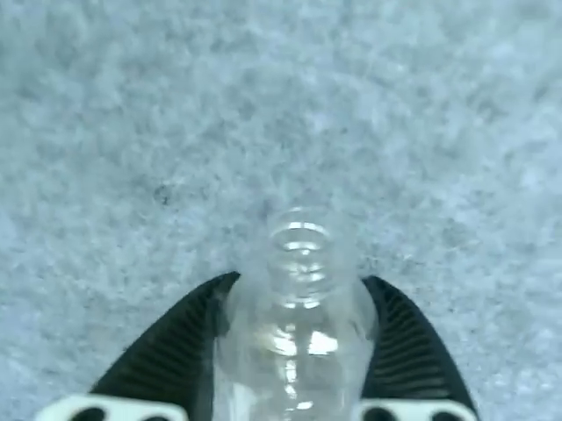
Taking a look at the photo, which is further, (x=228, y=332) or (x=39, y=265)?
(x=39, y=265)

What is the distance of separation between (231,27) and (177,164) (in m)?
0.04

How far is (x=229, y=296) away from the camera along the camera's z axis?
0.11 meters

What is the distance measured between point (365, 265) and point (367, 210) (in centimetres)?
1.6

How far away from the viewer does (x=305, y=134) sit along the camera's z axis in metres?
0.10

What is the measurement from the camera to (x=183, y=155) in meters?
0.10

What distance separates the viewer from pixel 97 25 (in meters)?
0.09

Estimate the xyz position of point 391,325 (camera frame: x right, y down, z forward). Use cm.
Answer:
(2.5, 2.8, 9.7)

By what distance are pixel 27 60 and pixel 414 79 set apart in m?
0.09

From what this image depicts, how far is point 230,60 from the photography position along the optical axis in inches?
3.49

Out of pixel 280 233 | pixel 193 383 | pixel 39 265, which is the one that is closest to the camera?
pixel 193 383

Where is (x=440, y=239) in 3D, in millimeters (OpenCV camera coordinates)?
(40, 8, 107)

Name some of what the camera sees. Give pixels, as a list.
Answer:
- clear bottle [303, 264]

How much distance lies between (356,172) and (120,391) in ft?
0.23

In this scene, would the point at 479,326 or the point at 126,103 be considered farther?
the point at 479,326

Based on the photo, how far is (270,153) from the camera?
0.326 feet

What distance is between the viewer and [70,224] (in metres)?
0.12

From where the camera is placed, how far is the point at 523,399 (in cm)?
13.6
